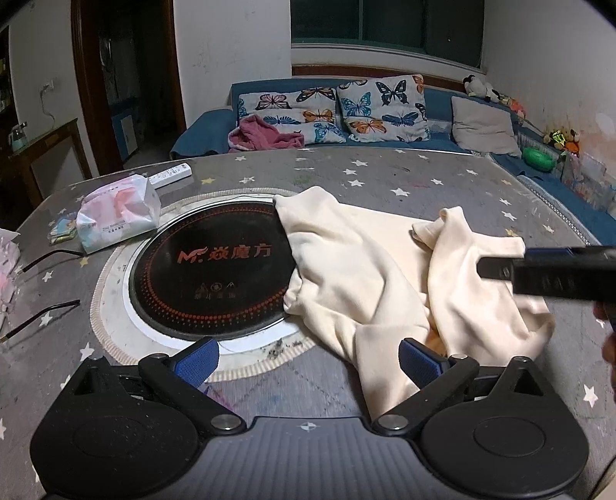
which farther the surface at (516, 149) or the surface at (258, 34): the surface at (516, 149)
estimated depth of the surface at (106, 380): 6.7 cm
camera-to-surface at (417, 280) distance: 27.5 cm
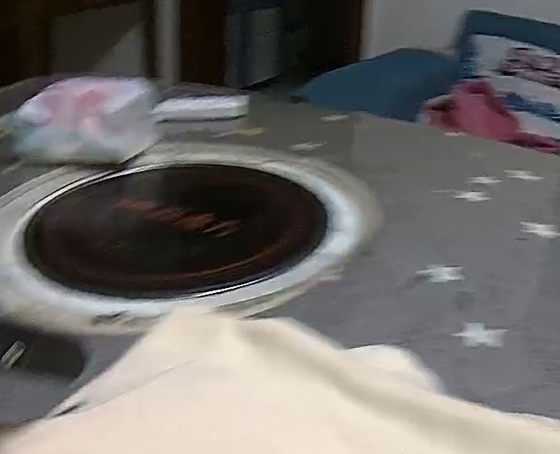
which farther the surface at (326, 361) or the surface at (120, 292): the surface at (120, 292)
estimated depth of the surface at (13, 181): 54.6 cm
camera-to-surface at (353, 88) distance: 145.1 cm
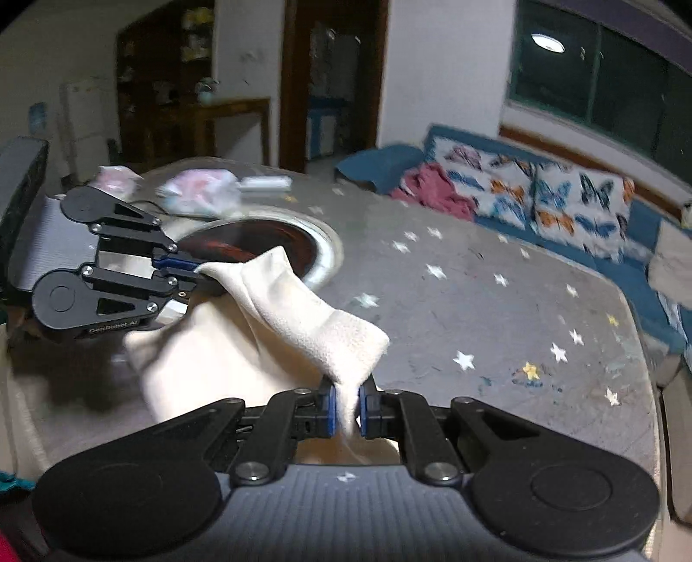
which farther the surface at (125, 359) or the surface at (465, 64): the surface at (465, 64)
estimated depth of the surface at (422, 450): 6.2 cm
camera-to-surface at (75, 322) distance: 13.8 cm
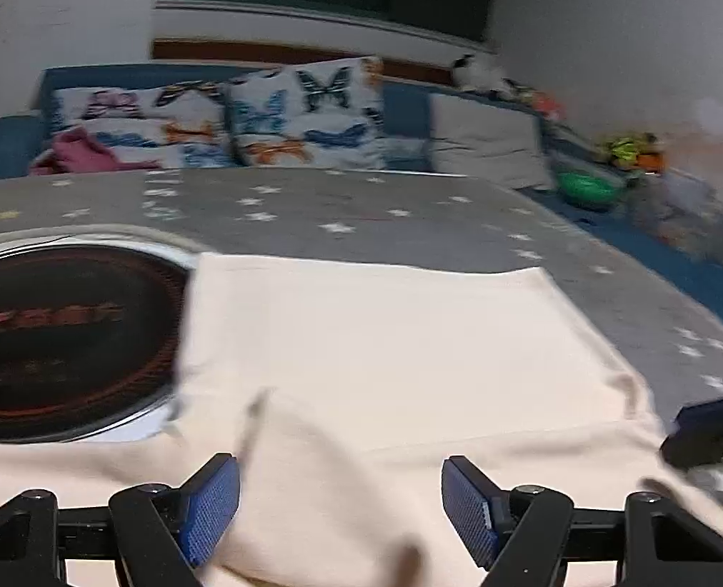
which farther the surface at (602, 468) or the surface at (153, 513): the surface at (602, 468)
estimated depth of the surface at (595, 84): 242.0 cm
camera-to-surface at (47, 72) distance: 156.0 cm
